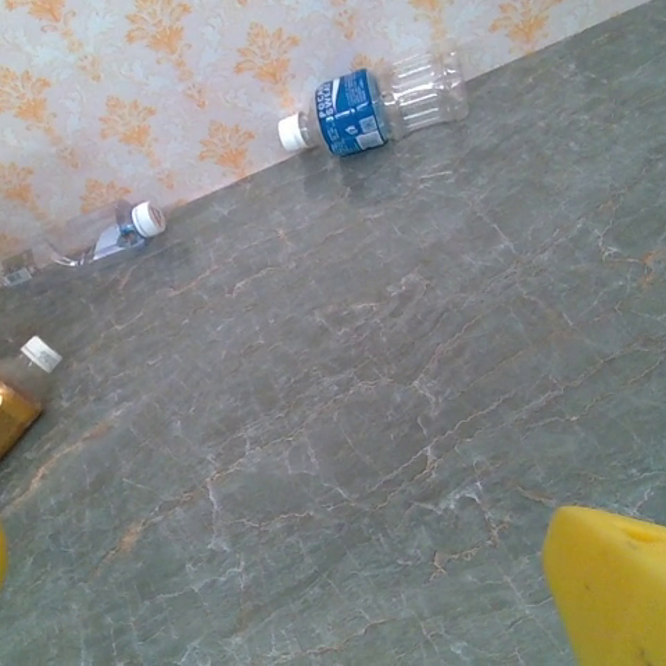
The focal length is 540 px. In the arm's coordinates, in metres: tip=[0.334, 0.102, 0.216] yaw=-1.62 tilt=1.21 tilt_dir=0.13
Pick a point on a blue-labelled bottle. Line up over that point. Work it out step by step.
Blue-labelled bottle: pixel (364, 110)
Spot straight below the gripper: below the picture
Gap right in the picture ≈ 0.016 m
Gap up in the picture ≈ 0.394 m
Picture right, in the arm's axes = (cos(yaw), sin(yaw)) = (cos(-1.62), sin(-1.62)) = (-0.049, -0.999)
Picture up, in the arm's axes = (-sin(yaw), cos(yaw)) = (0.999, -0.049)
Move = gap right × picture right + gap up × picture up = 0.016 × (-0.049, -0.999) + 0.394 × (0.999, -0.049) = (0.393, -0.035) m
New position = tip + move = (0.334, 0.102) + (0.393, -0.035) = (0.727, 0.067) m
Distance to move = √(0.393² + (-0.035)²) = 0.395 m
Lined up to begin with (within 0.02 m)? 0.395 ≥ 0.02, so no
